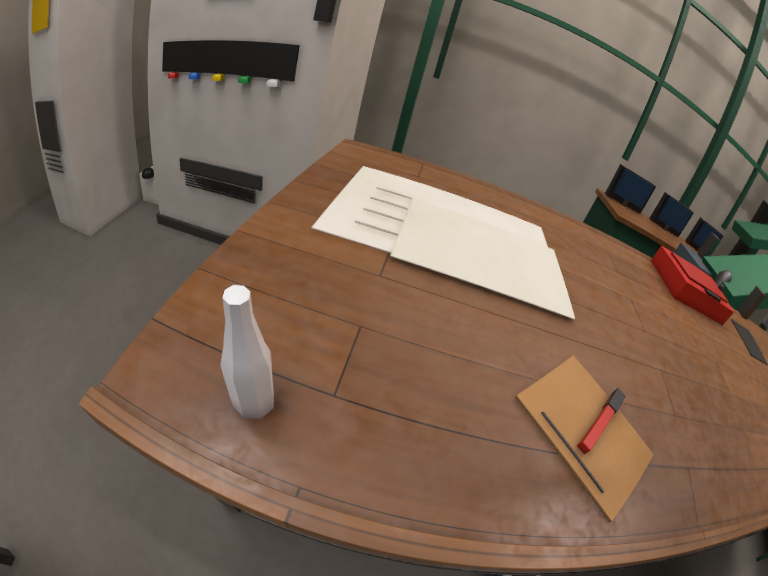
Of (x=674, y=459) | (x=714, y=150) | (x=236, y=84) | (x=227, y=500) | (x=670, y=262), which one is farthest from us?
(x=714, y=150)

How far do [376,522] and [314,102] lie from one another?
4.564ft

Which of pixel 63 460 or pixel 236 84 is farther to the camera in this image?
pixel 236 84

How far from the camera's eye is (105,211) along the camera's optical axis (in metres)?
1.651

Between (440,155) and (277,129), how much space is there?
81.77 inches

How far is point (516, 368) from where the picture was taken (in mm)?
555

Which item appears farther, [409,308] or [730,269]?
[730,269]

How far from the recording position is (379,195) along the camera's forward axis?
2.946 feet

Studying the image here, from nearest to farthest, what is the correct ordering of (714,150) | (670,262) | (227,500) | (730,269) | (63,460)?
(227,500) < (63,460) < (670,262) < (730,269) < (714,150)

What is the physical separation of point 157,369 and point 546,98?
3250 mm

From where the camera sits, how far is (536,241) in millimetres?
929

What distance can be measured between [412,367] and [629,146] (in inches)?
118.05

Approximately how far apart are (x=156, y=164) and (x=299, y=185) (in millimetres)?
1370

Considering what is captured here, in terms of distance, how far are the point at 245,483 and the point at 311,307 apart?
309 millimetres

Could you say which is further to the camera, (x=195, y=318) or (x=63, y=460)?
(x=63, y=460)

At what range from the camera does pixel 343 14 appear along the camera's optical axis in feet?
3.280

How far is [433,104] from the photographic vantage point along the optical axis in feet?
8.966

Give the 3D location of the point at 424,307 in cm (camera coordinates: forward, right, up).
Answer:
(61.9, 7.5, -3.6)

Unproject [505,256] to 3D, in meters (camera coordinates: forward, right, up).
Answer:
(0.804, 0.305, 0.079)

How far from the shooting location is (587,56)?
81.05 inches

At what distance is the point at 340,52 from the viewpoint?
45.52 inches

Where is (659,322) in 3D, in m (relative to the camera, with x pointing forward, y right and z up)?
(0.804, 0.868, -0.109)

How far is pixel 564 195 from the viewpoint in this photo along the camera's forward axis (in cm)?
295.1
